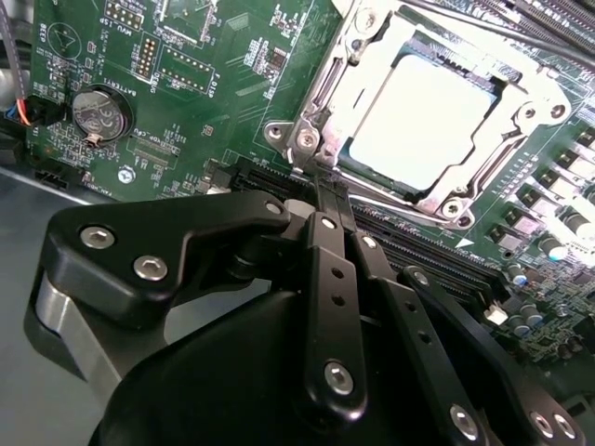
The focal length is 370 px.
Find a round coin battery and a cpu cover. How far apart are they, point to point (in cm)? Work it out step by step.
Round coin battery: pixel (99, 113), depth: about 14.4 cm
Cpu cover: pixel (483, 177), depth: about 15.1 cm
Offset in the image plane: about 15.7 cm
Depth offset = 15.1 - 14.4 = 0.7 cm
Straight-line distance = sqrt(offset in the image plane^2 + depth offset^2) = sqrt(15.7^2 + 0.7^2) = 15.7 cm
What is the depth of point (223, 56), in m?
0.136
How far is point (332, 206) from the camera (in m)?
0.135
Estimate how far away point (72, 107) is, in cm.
14.4
